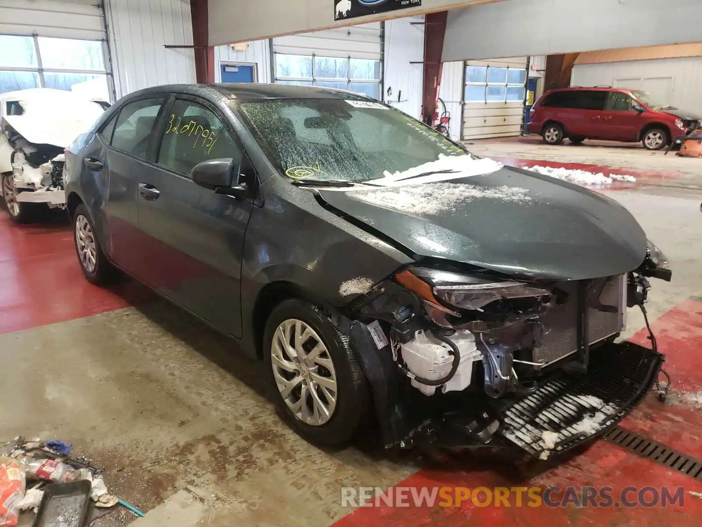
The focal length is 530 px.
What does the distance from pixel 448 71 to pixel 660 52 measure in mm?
6812

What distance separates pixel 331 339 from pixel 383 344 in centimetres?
20

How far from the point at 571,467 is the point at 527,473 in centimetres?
20

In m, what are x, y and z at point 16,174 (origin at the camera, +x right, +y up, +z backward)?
(-3.78, 1.00, -5.97)

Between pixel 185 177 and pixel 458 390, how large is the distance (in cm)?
174

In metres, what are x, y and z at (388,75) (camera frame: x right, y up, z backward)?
(1.09, 5.55, -15.64)

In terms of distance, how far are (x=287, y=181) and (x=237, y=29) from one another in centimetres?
980

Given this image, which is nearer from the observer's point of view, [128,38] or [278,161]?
[278,161]

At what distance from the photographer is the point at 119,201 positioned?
336cm

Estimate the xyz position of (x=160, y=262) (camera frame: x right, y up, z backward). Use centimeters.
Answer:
(-109, 0, -303)

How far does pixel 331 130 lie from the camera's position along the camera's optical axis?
2719 mm

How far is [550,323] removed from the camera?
206cm

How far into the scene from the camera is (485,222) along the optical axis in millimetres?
2012

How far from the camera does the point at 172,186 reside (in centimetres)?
280

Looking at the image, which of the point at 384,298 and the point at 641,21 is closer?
the point at 384,298

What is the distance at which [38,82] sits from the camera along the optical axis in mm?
10289

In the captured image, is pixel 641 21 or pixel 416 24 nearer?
pixel 641 21

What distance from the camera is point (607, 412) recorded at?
214 centimetres

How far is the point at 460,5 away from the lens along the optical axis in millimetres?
6781

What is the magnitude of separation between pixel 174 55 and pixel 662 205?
1017 cm

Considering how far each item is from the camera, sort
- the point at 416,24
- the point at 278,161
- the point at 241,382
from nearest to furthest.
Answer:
the point at 278,161 < the point at 241,382 < the point at 416,24

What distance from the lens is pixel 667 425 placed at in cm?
247

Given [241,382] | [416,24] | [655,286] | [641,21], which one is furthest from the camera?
[416,24]
